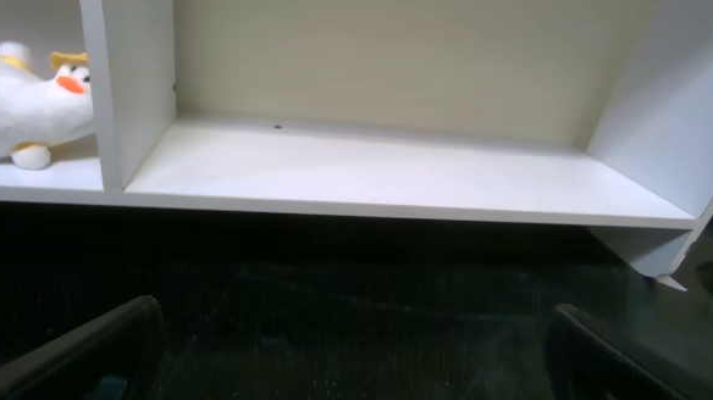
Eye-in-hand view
Question: how much further forward from fingertips to the white plush duck located at x=29, y=114
A: 32.5 cm
B: 20.5 cm
C: 8.2 cm
D: 12.9 cm
Answer: B: 20.5 cm

Question: To grab the white plush duck located at x=29, y=114, do I steer left or right?
A: left
B: right
Answer: A: left

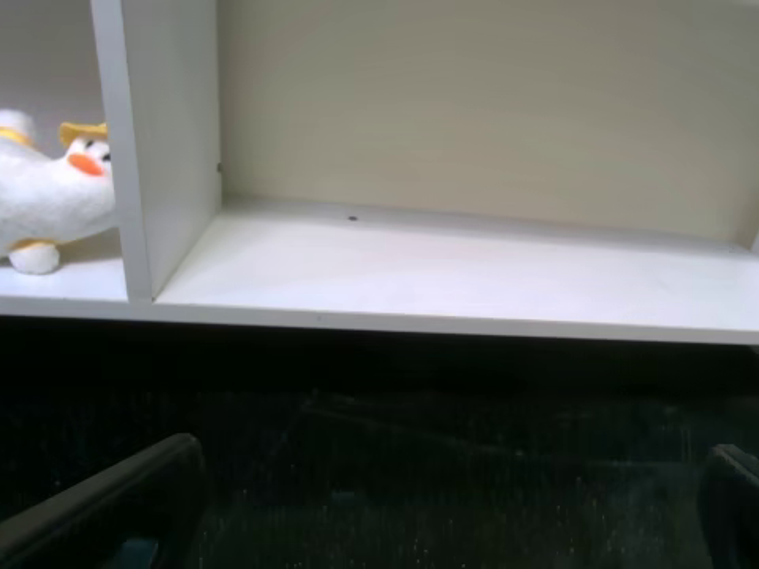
Question: how much further forward from fingertips to the white plush duck located at x=32, y=203
A: 11.1 cm
B: 20.5 cm
Answer: B: 20.5 cm

Question: To grab the white plush duck located at x=32, y=203, do I steer left or right?
A: right
B: left
Answer: B: left

